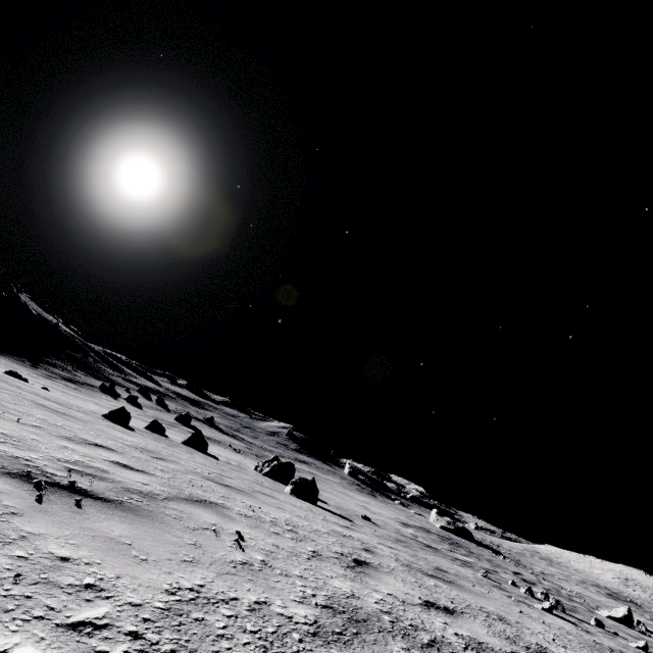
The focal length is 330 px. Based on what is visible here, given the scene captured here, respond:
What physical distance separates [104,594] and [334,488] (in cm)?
3563

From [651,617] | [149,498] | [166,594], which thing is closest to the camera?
[166,594]

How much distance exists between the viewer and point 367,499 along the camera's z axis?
131 ft

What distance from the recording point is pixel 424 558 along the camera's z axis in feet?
26.5

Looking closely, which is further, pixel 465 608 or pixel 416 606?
pixel 465 608

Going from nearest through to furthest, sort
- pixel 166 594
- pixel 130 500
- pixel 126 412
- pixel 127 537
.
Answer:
1. pixel 166 594
2. pixel 127 537
3. pixel 130 500
4. pixel 126 412

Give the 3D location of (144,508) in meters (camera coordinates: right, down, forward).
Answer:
(-1.59, 1.59, 2.85)

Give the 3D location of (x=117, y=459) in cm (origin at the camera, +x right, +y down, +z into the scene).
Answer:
(-288, 184, 451)

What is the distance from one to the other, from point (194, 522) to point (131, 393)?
47654mm

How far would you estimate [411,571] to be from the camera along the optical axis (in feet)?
16.9

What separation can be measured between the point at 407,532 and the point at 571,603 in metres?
10.5

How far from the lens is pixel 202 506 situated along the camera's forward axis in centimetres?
380

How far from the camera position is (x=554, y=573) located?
50.6 meters

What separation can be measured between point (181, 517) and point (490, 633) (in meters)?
3.38

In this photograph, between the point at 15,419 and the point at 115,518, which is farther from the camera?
the point at 15,419

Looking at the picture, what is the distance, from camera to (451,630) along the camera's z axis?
2.96 meters

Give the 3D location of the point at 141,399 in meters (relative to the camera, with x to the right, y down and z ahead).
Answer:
(-23.66, 9.32, 41.72)

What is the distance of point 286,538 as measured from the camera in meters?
3.93

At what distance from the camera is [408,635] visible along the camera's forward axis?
2408mm

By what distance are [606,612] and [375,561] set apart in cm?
2836

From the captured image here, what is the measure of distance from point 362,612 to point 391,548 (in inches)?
218

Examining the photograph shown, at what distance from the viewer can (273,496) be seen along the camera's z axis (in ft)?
26.4

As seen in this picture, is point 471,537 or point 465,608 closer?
point 465,608
